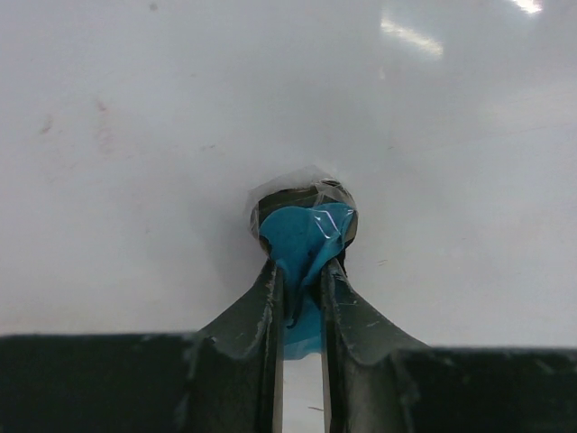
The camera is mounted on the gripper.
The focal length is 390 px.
(1) Give me the depth of point 336,327.
[A] 8.6 cm
[B] 4.0 cm
Solution: A
(2) Estimate the camera's range to point 262,177.
[A] 14.2 cm
[B] 68.3 cm
[C] 31.2 cm
Solution: A
(3) Checking: how far is point 336,327 from point 540,278?
[A] 3.7 cm
[B] 2.0 cm
[C] 11.9 cm
[D] 6.6 cm
Solution: C
